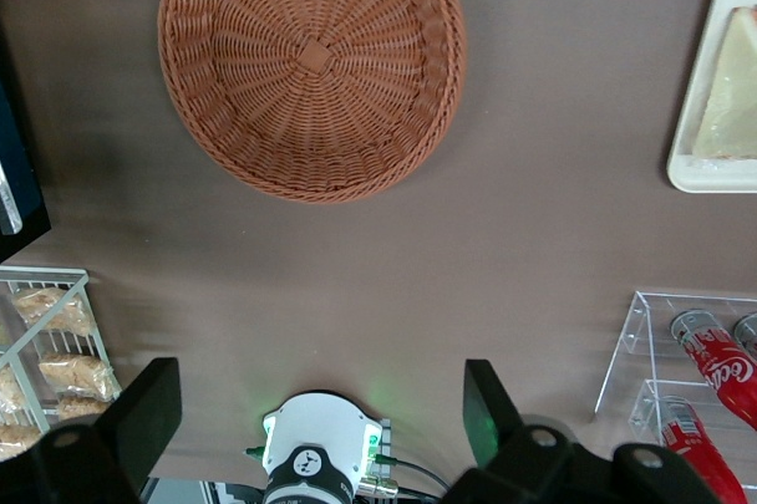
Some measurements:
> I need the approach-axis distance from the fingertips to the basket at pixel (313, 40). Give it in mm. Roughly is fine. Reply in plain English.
352 mm more.
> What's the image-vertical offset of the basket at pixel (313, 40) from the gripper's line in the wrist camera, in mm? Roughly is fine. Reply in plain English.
Shift 168 mm up to line up.
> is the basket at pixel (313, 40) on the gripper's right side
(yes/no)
no
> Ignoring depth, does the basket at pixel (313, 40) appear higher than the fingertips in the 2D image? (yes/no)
Yes.
